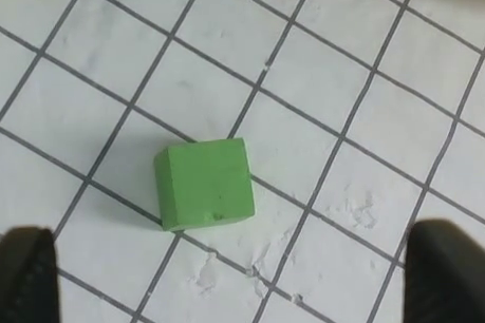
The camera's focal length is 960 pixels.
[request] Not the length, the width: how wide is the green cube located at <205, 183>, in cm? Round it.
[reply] 4 cm
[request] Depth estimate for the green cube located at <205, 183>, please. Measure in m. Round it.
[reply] 0.41 m
